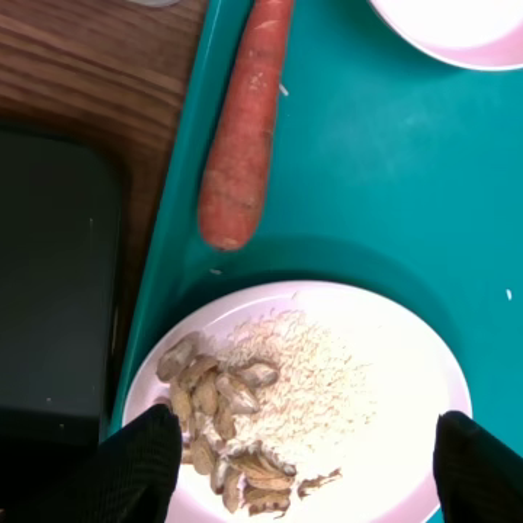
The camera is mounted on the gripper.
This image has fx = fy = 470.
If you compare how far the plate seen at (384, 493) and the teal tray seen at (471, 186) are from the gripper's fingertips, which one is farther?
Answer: the plate
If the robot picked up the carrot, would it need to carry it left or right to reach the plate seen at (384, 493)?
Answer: right
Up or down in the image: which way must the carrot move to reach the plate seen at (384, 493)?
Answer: down
